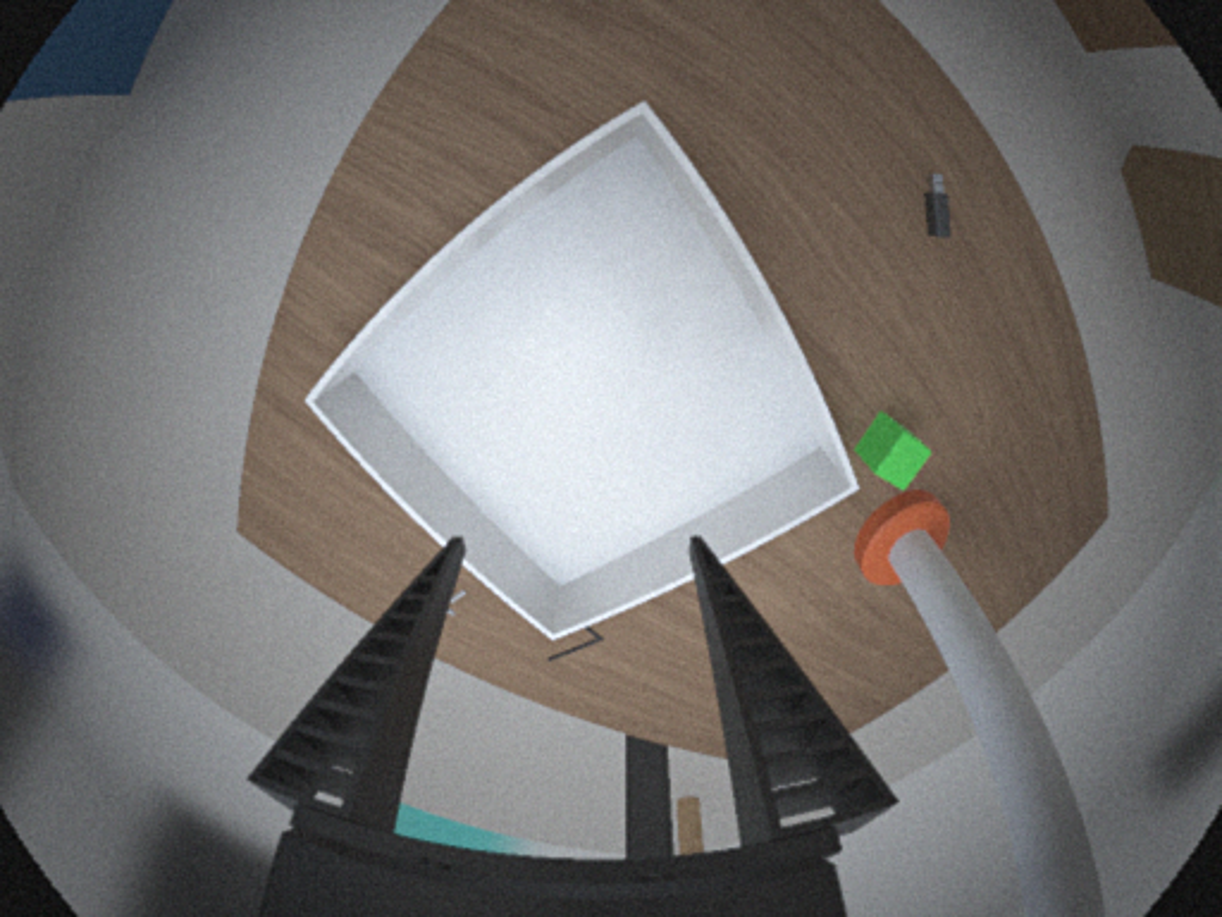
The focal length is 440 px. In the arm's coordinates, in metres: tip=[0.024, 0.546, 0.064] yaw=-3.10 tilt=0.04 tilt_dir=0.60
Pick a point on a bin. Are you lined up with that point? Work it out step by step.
Bin: at (590, 388)
Where the gripper would land: (594, 396)
Error right in the image ≈ -0.003 m
Error up in the image ≈ 0.005 m
Image right, in the arm's axes = (cos(yaw), sin(yaw)) = (cos(-3.10), sin(-3.10)) = (-0.999, -0.042)
Image up, in the arm's axes = (-sin(yaw), cos(yaw)) = (0.042, -0.999)
Move = error right × image right + error up × image up = -0.003 × (-0.999, -0.042) + 0.005 × (0.042, -0.999) = (0.003, -0.005) m
New position = tip + move = (0.024, 0.546) + (0.003, -0.005) = (0.027, 0.541) m
Length of the move = √(0.003² + (-0.005)²) = 0.006 m
Lined up (within 0.02 m)? 0.006 < 0.02, so yes
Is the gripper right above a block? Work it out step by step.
Block: at (891, 450)
Where the gripper would land: (594, 396)
Error right in the image ≈ 0.186 m
Error up in the image ≈ -0.019 m
Image right, in the arm's axes = (cos(yaw), sin(yaw)) = (cos(-3.10), sin(-3.10)) = (-0.999, -0.042)
Image up, in the arm's axes = (-sin(yaw), cos(yaw)) = (0.042, -0.999)
Move = error right × image right + error up × image up = 0.186 × (-0.999, -0.042) + (-0.019) × (0.042, -0.999) = (-0.187, 0.011) m
New position = tip + move = (0.024, 0.546) + (-0.187, 0.011) = (-0.163, 0.557) m
Length of the move = √((-0.187)² + 0.011²) = 0.187 m
Lined up (within 0.02 m)? 0.187 ≥ 0.02, so no
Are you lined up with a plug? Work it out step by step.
Plug: at (936, 208)
Where the gripper would land: (594, 396)
Error right in the image ≈ 0.204 m
Error up in the image ≈ 0.135 m
Image right, in the arm's axes = (cos(yaw), sin(yaw)) = (cos(-3.10), sin(-3.10)) = (-0.999, -0.042)
Image up, in the arm's axes = (-sin(yaw), cos(yaw)) = (0.042, -0.999)
Move = error right × image right + error up × image up = 0.204 × (-0.999, -0.042) + 0.135 × (0.042, -0.999) = (-0.198, -0.143) m
New position = tip + move = (0.024, 0.546) + (-0.198, -0.143) = (-0.174, 0.403) m
Length of the move = √((-0.198)² + (-0.143)²) = 0.244 m
Lined up (within 0.02 m)? 0.244 ≥ 0.02, so no
